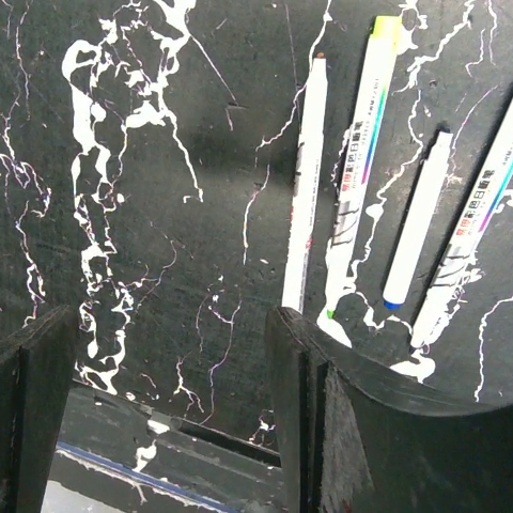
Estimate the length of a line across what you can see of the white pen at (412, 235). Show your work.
True size ≈ 8.3 cm
Opposite edges: (389, 308), (446, 132)
Apparent size = √((446 - 389)² + (308 - 132)²) = 185 px
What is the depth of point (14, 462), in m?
0.095
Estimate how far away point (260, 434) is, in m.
0.296
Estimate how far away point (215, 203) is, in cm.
22.5
